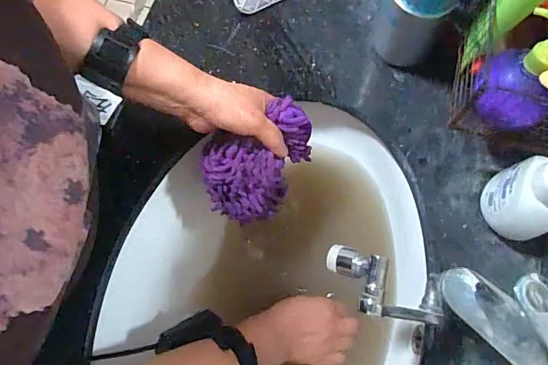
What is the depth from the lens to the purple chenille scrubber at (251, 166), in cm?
46.8
